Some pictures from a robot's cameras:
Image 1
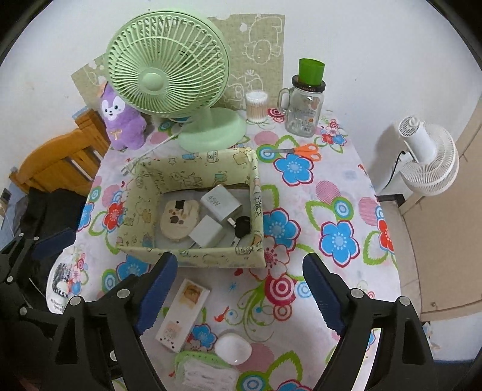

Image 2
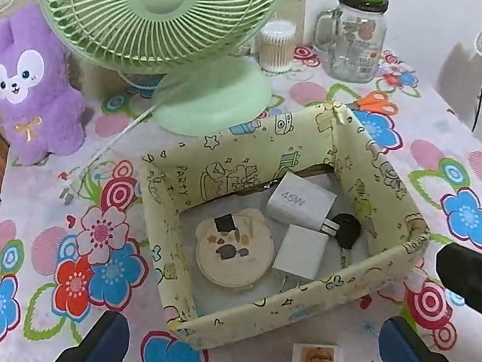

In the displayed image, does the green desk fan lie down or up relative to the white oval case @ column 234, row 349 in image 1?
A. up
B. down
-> A. up
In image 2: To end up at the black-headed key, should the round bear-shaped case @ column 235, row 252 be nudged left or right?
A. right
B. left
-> A. right
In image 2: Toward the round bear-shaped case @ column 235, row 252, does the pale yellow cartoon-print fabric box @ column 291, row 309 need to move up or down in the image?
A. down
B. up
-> B. up
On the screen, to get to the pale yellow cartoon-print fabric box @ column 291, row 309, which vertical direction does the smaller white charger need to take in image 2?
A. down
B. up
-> A. down
